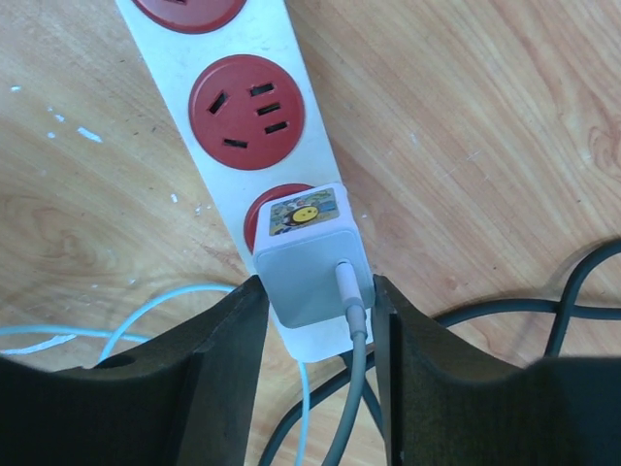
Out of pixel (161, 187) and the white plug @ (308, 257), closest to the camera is the white plug @ (308, 257).
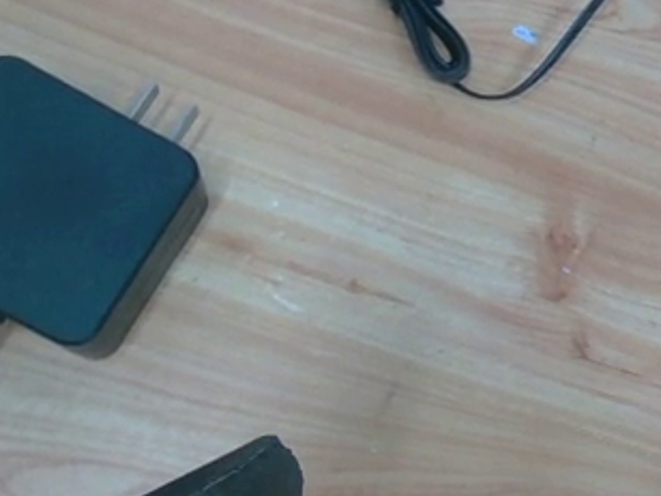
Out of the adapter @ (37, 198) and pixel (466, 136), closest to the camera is the adapter @ (37, 198).
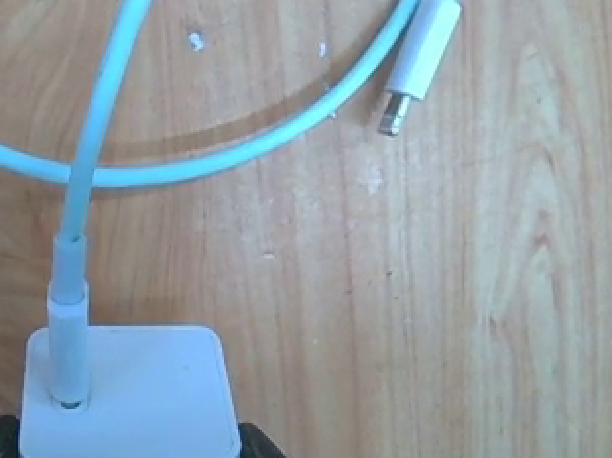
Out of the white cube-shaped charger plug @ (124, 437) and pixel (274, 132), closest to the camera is the white cube-shaped charger plug @ (124, 437).
